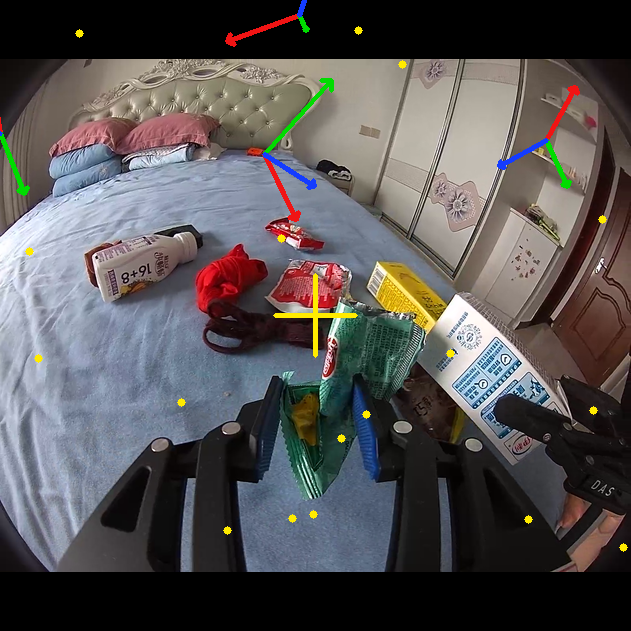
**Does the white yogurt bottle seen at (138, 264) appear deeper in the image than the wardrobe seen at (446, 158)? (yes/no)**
No.

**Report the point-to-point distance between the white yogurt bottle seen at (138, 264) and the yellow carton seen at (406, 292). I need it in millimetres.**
284

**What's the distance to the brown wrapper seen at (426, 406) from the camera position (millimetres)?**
155

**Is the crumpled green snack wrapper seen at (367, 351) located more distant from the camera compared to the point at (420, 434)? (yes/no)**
Yes.

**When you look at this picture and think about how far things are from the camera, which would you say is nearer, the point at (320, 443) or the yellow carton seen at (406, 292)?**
point at (320, 443)

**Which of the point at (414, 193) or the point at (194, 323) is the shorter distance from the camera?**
point at (194, 323)

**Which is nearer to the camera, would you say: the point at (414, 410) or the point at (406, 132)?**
point at (414, 410)

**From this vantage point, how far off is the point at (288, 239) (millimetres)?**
342

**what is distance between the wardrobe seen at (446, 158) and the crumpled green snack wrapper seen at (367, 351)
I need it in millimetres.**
1841

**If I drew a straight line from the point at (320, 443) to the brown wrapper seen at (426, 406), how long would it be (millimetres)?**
92

